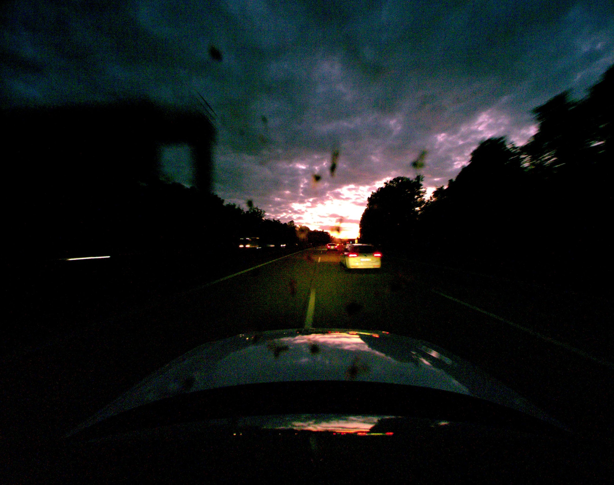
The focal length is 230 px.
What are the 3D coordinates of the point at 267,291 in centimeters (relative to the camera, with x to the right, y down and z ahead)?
(-136, 156, 719)

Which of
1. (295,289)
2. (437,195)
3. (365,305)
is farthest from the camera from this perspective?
(437,195)

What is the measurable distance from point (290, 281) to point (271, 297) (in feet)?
8.59

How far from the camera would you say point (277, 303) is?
577cm

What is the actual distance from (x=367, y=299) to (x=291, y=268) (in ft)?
26.7

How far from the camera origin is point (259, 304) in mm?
5656

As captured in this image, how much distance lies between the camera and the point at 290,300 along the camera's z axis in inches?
237

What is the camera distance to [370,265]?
32.5 feet

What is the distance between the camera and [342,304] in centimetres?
550

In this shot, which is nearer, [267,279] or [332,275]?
[267,279]

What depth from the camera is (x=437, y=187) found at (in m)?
73.3

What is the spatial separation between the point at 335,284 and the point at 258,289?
8.71ft

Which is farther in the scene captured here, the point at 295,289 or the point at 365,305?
the point at 295,289

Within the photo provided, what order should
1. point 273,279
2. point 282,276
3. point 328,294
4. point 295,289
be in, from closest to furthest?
point 328,294
point 295,289
point 273,279
point 282,276

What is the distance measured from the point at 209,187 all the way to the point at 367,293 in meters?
10.2

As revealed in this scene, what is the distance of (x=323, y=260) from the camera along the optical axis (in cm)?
1927

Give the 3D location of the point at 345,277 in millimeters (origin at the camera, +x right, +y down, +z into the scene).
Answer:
(1468, 1532, 9828)

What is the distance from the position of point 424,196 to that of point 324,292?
82832 millimetres

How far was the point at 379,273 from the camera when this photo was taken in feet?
35.5

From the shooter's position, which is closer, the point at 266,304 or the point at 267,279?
the point at 266,304

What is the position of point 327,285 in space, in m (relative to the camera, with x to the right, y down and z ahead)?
(0.58, 1.53, 7.97)

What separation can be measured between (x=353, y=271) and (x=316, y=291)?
3893mm

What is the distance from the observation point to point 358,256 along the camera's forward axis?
33.2ft
